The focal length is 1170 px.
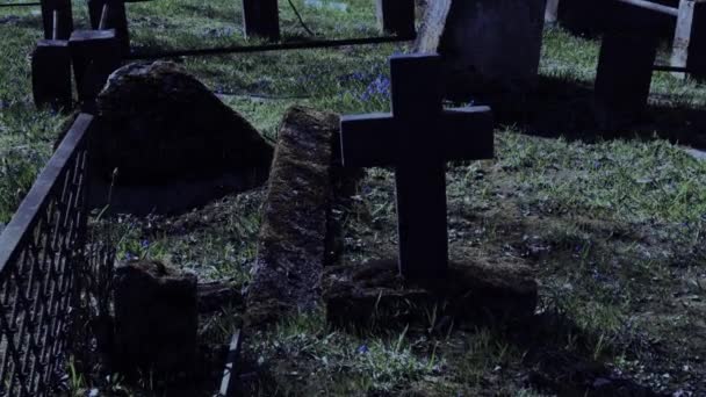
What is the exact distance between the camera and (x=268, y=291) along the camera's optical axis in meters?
4.75

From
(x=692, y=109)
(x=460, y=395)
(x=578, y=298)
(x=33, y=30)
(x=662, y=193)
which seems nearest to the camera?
(x=460, y=395)

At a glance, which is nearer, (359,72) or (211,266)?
(211,266)

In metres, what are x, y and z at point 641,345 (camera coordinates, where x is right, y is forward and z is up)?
(1.09, 4.45, -0.56)

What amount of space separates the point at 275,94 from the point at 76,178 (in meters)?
5.53

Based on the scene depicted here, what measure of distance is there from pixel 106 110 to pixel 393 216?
5.70 ft

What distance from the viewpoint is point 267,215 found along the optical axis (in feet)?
17.7

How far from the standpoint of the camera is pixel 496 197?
6.41m

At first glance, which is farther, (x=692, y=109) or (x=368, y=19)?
(x=368, y=19)

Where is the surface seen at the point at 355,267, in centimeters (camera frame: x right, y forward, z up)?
(1, 473, -28)

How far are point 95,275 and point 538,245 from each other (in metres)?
2.29

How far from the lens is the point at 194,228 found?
5.87m

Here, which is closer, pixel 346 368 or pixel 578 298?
pixel 346 368

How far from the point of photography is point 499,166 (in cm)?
697

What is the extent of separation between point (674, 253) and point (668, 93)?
3.87 m

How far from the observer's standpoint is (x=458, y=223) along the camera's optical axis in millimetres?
5961

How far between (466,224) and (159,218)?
5.14 ft

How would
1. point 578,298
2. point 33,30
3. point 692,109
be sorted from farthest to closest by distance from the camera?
point 33,30 → point 692,109 → point 578,298

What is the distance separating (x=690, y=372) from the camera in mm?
4285

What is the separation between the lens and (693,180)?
22.0 feet

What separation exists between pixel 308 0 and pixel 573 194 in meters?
11.0

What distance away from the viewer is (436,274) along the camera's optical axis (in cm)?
466

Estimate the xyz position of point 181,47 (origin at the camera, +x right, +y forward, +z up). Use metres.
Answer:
(-1.72, 11.80, 1.52)
